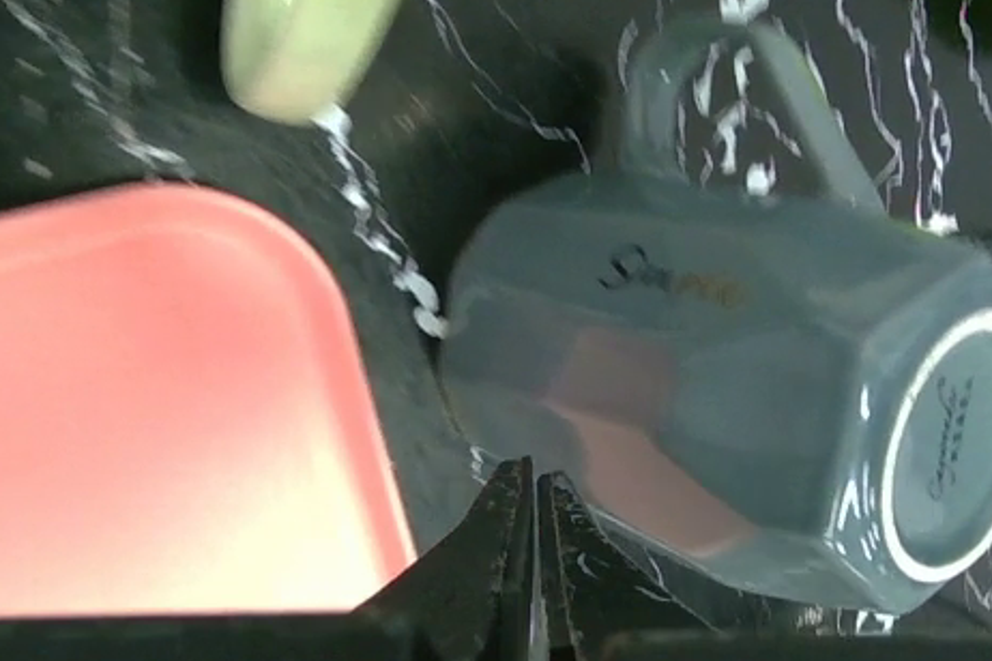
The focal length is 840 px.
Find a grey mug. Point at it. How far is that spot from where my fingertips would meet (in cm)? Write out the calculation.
Where the fingertips would meet: at (539, 483), depth ~ 14.9 cm
Grey mug: at (763, 400), depth ~ 13.1 cm
Forward = object depth - fingertip depth = 13.1 - 14.9 = -1.8 cm
Right of the fingertips ~ 3.5 cm
Down from the fingertips ~ -1.5 cm
Distance = sqrt(forward**2 + right**2 + down**2) = sqrt((-1.8)**2 + 3.5**2 + (-1.5)**2) = 4.2 cm
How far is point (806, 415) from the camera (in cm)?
12.8
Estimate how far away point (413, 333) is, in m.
0.201
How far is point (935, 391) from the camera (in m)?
0.129
